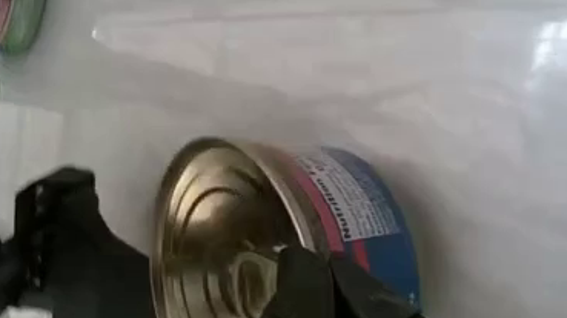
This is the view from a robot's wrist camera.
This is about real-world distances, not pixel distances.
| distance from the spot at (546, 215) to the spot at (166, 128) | 6.6 inches. |
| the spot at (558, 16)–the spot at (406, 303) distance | 4.1 inches. |
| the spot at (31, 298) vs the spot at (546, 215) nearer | The spot at (546, 215). |
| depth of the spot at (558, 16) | 5.4 inches. |
